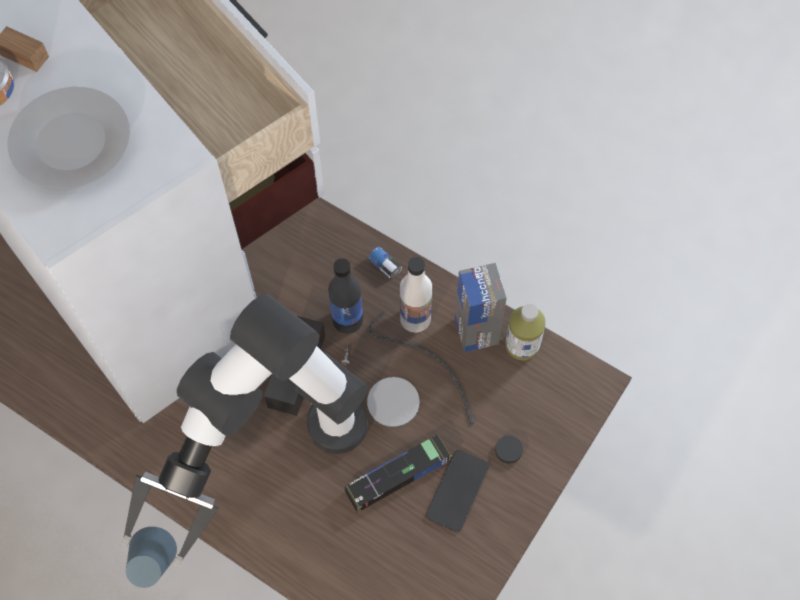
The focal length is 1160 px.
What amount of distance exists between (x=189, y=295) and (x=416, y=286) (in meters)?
0.420

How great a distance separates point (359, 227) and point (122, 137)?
755 mm

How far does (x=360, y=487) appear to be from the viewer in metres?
2.095

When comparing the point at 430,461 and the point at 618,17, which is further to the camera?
the point at 618,17

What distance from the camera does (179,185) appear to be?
167.2 centimetres

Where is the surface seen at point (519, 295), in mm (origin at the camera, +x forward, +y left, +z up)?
(3172, -326, 12)

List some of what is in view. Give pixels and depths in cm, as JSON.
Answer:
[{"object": "battery", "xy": [385, 262], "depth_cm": 229.5}, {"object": "bottle", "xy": [525, 332], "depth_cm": 213.7}]

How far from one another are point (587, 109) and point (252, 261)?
1474mm

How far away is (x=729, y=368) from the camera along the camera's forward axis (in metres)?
3.076

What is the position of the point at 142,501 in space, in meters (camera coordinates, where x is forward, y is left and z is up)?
(1.751, 0.388, -0.304)

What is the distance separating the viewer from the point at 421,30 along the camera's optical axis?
356.4cm

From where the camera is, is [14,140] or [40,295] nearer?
[14,140]

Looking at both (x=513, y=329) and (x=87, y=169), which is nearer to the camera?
(x=87, y=169)

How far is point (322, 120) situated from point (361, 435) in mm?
1510

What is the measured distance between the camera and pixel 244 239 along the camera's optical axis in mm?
1959

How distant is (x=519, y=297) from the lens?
3.169 metres

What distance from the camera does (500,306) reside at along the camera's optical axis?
209.2cm

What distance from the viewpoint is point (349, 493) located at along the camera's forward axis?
2091mm
